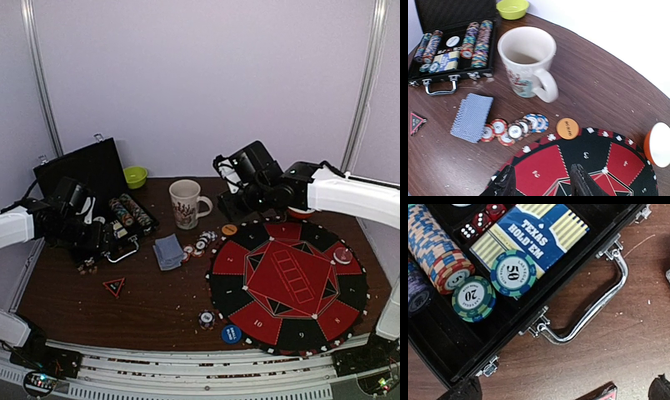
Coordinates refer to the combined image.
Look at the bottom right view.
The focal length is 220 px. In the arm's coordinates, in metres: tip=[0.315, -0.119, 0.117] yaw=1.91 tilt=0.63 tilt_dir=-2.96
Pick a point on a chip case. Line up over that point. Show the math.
Chip case: at (537, 306)
Going straight down, the gripper lands at: (554, 356)
Offset right in the picture ≈ -0.015 m
Offset up in the picture ≈ 0.045 m
Picture right, in the arm's axes = (cos(yaw), sin(yaw)) = (cos(1.91), sin(1.91)) = (-0.333, 0.943)
Picture up, in the arm's axes = (-sin(yaw), cos(yaw)) = (-0.943, -0.333)
Move = offset right × picture right + offset up × picture up = -0.015 × (-0.333, 0.943) + 0.045 × (-0.943, -0.333) = (-0.037, -0.029) m
Goal = tip + move = (0.315, -0.119) + (-0.037, -0.029) = (0.278, -0.148) m
Length of the move = √((-0.037)² + (-0.029)²) = 0.047 m
Lined up to begin with (within 0.02 m)? 0.047 ≥ 0.02, so no
